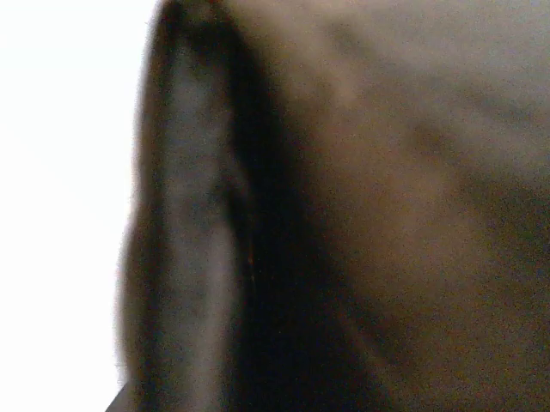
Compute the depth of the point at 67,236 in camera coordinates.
about 0.235 meters
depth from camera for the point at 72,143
about 0.228 meters
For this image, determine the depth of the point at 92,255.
about 0.242 meters
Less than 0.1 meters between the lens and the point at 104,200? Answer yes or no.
no
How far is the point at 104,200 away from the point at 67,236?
about 0.035 meters
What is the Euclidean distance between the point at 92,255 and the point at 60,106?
about 0.105 meters
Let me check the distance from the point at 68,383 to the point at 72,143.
about 0.177 meters
